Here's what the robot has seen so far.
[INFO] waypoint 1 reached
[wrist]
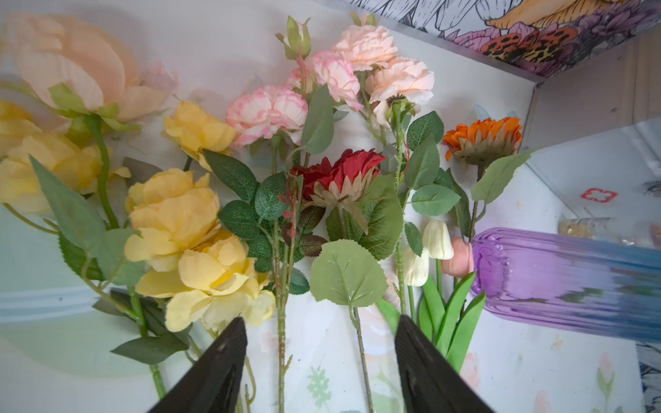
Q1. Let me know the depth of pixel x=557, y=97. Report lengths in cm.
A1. 37.1

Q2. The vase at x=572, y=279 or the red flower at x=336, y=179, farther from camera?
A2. vase

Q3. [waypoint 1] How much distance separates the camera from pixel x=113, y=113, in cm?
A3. 16.3

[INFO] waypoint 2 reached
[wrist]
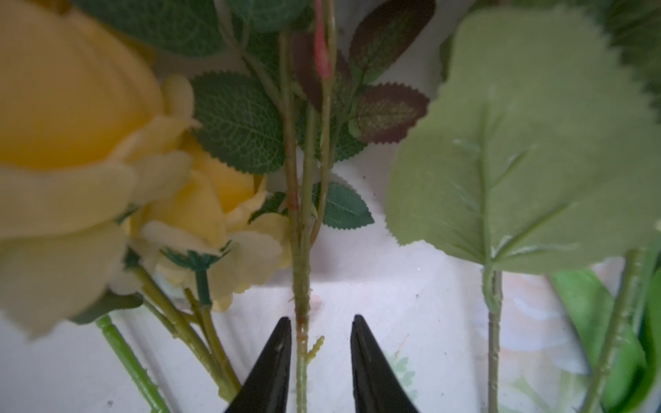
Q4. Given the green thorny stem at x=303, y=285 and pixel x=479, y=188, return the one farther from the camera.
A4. green thorny stem at x=303, y=285

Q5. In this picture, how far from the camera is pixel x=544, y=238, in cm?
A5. 6.9

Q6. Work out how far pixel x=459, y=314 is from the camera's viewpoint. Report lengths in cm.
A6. 11.7

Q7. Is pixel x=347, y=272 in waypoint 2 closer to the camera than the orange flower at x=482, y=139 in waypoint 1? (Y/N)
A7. Y

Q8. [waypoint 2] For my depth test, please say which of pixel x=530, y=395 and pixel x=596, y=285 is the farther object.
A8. pixel x=530, y=395

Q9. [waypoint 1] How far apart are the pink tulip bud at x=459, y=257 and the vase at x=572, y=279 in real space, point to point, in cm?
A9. 9.1

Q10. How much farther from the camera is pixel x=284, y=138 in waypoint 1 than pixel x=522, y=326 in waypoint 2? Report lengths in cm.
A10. 8.9

